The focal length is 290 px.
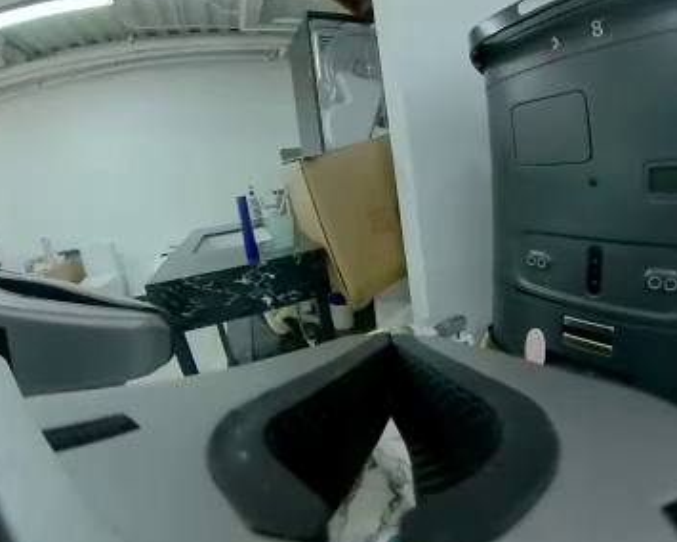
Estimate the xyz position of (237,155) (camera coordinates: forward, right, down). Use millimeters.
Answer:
(3071, -1186, -1253)

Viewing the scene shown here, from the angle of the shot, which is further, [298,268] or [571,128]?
[298,268]

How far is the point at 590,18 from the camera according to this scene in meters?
0.220

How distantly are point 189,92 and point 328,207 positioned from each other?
3073mm

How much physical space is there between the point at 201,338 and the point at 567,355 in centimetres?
229.7

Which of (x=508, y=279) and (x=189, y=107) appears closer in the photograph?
(x=508, y=279)

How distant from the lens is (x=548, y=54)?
0.312 meters

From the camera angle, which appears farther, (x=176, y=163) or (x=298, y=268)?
(x=176, y=163)

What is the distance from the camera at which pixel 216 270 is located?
31.18 inches

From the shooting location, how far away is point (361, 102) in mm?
1411

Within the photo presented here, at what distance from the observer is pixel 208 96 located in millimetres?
2774

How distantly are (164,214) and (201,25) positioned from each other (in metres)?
2.118

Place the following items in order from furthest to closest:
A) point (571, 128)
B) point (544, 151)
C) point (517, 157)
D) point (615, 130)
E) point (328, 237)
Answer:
point (328, 237) > point (517, 157) > point (544, 151) > point (571, 128) > point (615, 130)

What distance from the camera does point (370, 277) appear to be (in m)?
0.881

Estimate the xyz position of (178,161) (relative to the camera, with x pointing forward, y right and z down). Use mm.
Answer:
(2884, -1797, -1104)

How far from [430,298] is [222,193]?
9.736ft

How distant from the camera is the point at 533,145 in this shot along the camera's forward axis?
0.414 meters

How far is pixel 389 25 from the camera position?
56.1 cm

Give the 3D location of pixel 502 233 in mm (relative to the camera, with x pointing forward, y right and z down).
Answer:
(568, 359, -70)

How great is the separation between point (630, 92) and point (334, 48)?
5.002ft

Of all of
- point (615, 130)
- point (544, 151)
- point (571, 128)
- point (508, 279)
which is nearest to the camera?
point (615, 130)

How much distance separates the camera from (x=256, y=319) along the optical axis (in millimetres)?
1627

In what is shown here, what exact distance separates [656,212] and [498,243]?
0.344 m
